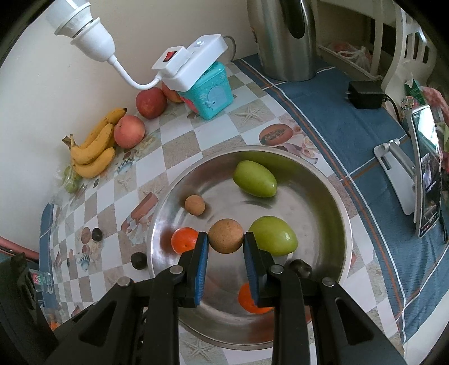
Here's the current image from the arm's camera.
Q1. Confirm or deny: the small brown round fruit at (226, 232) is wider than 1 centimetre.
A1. Yes

